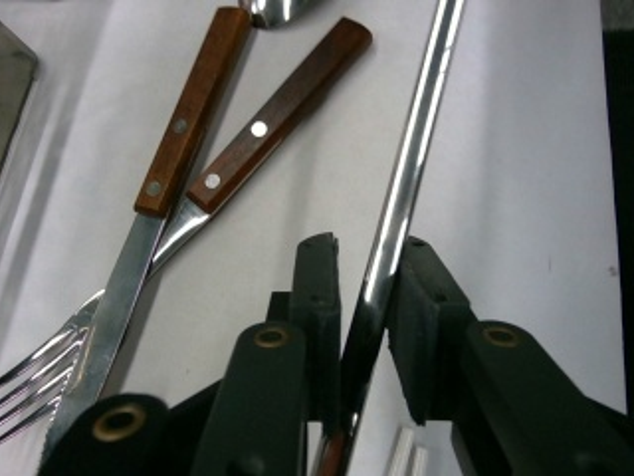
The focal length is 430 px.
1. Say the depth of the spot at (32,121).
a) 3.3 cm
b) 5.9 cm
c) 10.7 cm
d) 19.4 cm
d) 19.4 cm
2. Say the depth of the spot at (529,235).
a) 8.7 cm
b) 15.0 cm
b) 15.0 cm
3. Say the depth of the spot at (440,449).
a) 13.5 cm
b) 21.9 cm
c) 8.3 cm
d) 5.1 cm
a) 13.5 cm
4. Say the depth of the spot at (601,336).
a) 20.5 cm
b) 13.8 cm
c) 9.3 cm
b) 13.8 cm
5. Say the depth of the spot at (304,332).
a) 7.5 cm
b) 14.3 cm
a) 7.5 cm
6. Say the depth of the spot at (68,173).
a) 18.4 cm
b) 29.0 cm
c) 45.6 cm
a) 18.4 cm
